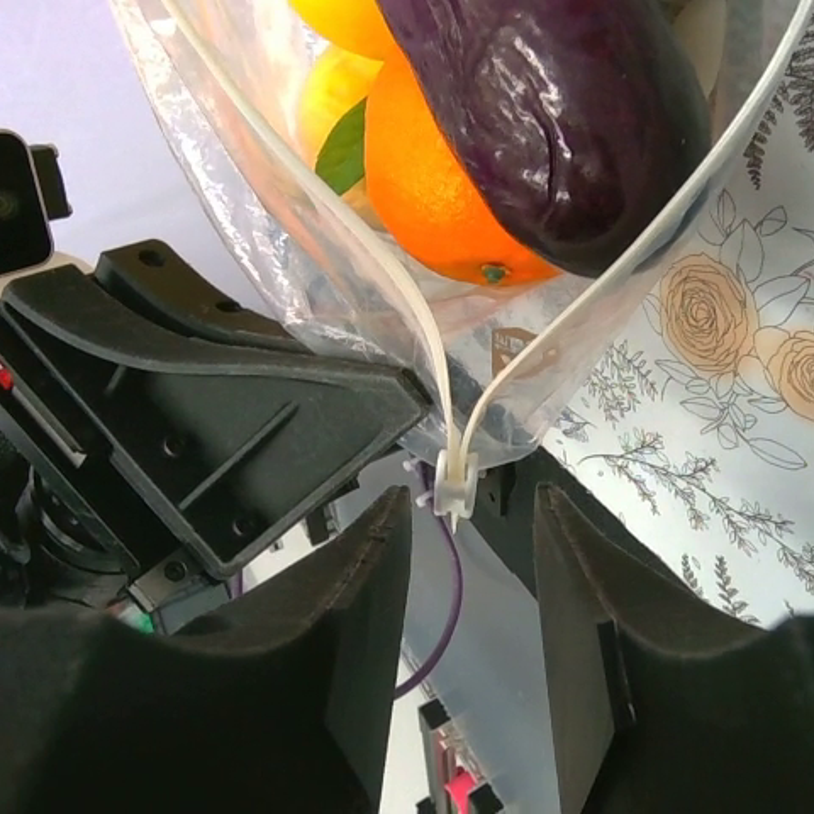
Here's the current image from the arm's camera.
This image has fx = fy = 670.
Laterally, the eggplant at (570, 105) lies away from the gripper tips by 16 millimeters to the right.
